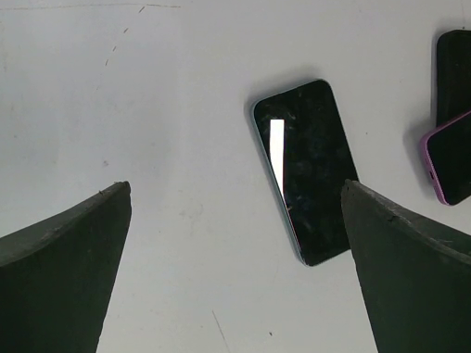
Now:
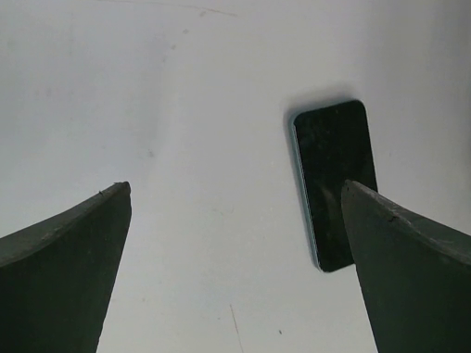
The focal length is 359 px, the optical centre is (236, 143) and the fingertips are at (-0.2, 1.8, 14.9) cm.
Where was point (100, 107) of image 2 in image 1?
[44, 119]
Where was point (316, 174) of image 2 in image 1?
[286, 163]
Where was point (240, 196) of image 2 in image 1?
[207, 195]
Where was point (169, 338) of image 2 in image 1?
[151, 352]
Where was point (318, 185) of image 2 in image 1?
[290, 175]
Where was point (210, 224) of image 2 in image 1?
[179, 229]
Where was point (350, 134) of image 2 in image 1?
[318, 117]
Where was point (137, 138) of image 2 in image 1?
[88, 148]
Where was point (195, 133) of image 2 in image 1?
[150, 136]
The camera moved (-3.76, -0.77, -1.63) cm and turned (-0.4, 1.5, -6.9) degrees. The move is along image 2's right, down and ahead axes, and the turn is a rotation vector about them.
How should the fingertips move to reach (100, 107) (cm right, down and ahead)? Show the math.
Same point in image 1: (44, 119)
Lens distortion: small
Without the rotation = (44, 119) rotated by (0.4, -1.5, 6.9) degrees = (36, 92)
Parallax in x = 36 - 100 = -64 px
Pixels from centre = 36 - 236 = -200 px
Depth = (focal length * move right - pixels from centre * move ahead) / parallax = (359 * (-3.76) - (-200) * (-1.63)) / (-64) = (-1349.84 - 326) / (-64) = -1675.84 / (-64) = 26.2 cm
Right of the camera = (x - centre x) * depth / focal length = (100 - 236) * 26.2 / 359 = -9.9 cm
Down from the camera = (y - centre y) * depth / focal length = (107 - 143) * 26.2 / 359 = -2.6 cm
Offset = (right, down, depth) - fingertips = (-9.9, -2.6, 26.2) - (-0.2, 1.8, 14.9) = (-9.7, -4.4, 11.3) cm
Would the fingertips close on that exact spot? no
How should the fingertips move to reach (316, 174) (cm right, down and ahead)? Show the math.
Same point in image 1: (286, 163)
Lens distortion: small
Without the rotation = (286, 163) rotated by (0.4, -1.5, 6.9) degrees = (274, 166)
Parallax in x = 274 - 316 = -42 px
Pixels from centre = 274 - 236 = 38 px
Depth = (focal length * move right - pixels from centre * move ahead) / parallax = (359 * (-3.76) - 38 * (-1.63)) / (-42) = (-1349.84 - (-61.94)) / (-42) = -1287.9 / (-42) = 30.7 cm
Right of the camera = (x - centre x) * depth / focal length = (316 - 236) * 30.7 / 359 = 6.8 cm
Down from the camera = (y - centre y) * depth / focal length = (174 - 143) * 30.7 / 359 = 2.7 cm
Offset = (right, down, depth) - fingertips = (6.8, 2.7, 30.7) - (-0.2, 1.8, 14.9) = (7.0, 0.9, 15.8) cm
Would the fingertips close on that exact spot? no
